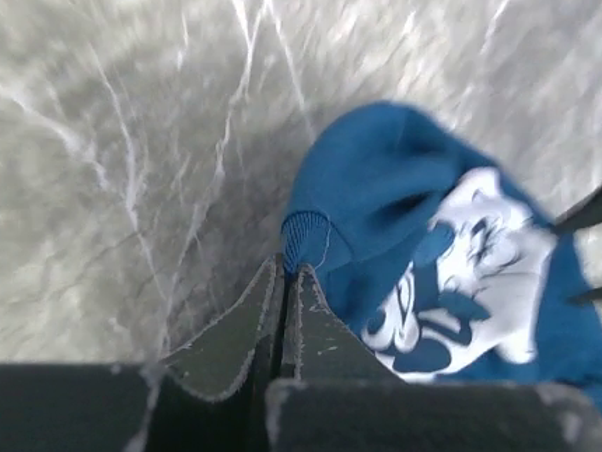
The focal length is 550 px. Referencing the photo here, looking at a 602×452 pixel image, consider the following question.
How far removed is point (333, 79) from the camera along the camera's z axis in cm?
31.2

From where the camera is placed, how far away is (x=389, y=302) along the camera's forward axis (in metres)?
0.253

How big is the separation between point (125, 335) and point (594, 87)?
0.419m

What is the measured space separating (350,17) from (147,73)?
5.04 inches

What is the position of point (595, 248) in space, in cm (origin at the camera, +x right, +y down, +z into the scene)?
(25.5, 1.9, 46.7)

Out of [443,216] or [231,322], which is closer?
[231,322]

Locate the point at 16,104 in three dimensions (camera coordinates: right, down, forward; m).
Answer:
(-0.119, -0.051, 0.229)

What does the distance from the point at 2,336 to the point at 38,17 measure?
0.446ft

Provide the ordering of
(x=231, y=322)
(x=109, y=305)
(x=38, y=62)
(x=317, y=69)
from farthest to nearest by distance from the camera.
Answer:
(x=317, y=69) > (x=109, y=305) > (x=38, y=62) > (x=231, y=322)

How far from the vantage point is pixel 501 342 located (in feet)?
0.891

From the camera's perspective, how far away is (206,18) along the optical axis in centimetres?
27.1

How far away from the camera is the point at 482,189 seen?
0.946 ft

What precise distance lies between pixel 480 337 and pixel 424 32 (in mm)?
197

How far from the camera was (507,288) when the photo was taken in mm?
280

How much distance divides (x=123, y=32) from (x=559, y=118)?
339 mm

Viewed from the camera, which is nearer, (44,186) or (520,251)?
(44,186)

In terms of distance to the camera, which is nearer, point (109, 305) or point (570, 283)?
point (109, 305)

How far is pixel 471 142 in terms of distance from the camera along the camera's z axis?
376 millimetres

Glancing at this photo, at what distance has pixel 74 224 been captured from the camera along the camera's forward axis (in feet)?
0.802

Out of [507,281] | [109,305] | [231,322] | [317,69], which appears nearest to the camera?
[231,322]

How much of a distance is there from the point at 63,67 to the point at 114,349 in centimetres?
12.9

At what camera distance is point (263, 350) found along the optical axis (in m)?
0.088

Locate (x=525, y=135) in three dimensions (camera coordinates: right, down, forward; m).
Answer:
(0.170, -0.069, 0.407)
